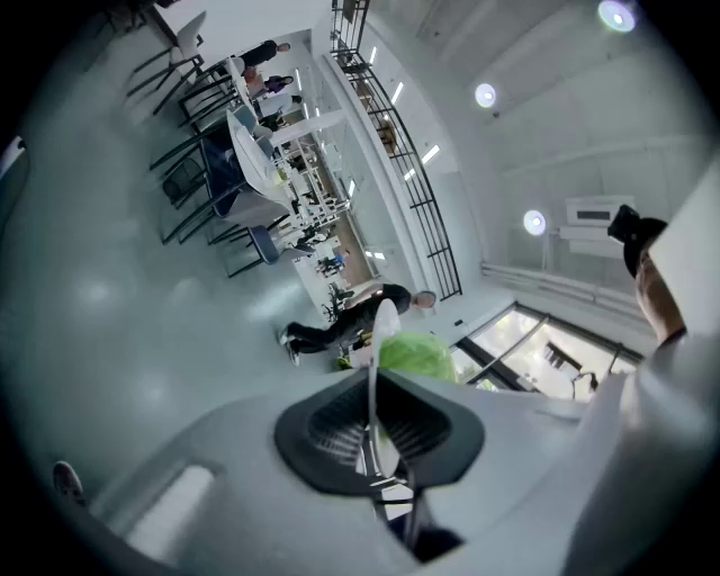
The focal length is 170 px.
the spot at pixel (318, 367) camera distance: 100 inches
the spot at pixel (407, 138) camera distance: 134 inches
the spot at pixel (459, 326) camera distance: 135 inches
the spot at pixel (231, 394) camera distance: 33 inches
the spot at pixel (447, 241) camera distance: 163 inches
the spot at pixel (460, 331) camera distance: 131 inches
